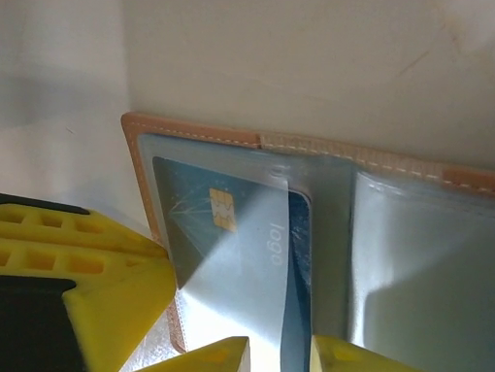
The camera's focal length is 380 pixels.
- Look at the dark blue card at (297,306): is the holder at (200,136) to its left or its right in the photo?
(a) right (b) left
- (b) left
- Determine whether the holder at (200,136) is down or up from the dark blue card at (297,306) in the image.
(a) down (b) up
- (b) up
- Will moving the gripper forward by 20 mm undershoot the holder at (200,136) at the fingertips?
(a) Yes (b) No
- (a) Yes
